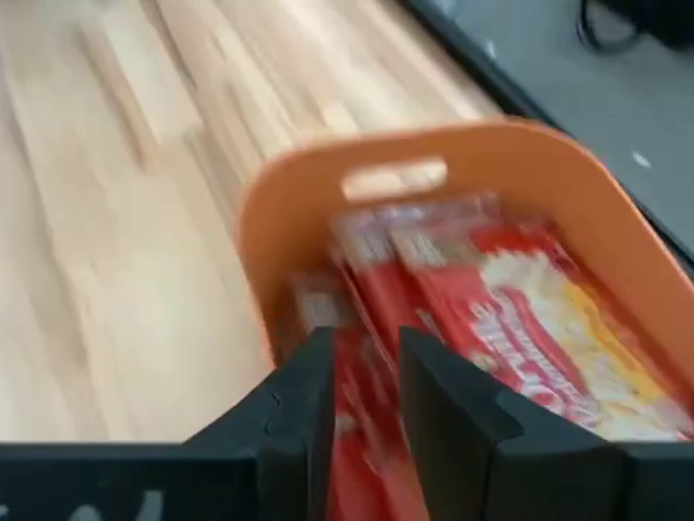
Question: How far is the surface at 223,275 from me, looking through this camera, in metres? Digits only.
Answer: 0.313

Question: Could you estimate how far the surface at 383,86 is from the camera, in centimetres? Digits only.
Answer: 43.7

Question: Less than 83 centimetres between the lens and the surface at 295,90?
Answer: yep

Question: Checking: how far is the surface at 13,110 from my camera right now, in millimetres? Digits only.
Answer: 366

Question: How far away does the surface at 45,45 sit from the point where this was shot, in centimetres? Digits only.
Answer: 41.0

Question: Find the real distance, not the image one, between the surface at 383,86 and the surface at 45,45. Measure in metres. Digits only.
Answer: 0.310

